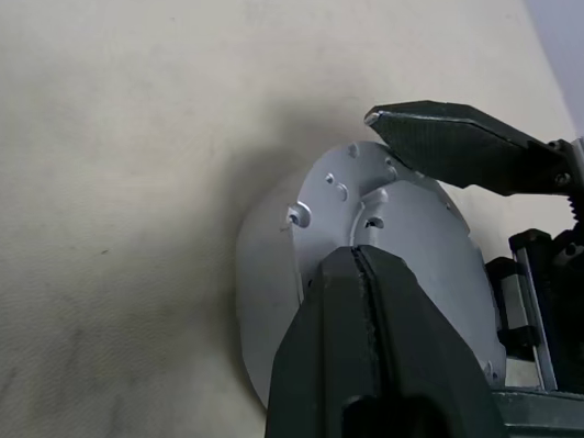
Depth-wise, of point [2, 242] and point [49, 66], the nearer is point [2, 242].
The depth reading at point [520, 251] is 149 mm.
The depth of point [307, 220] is 102 mm.
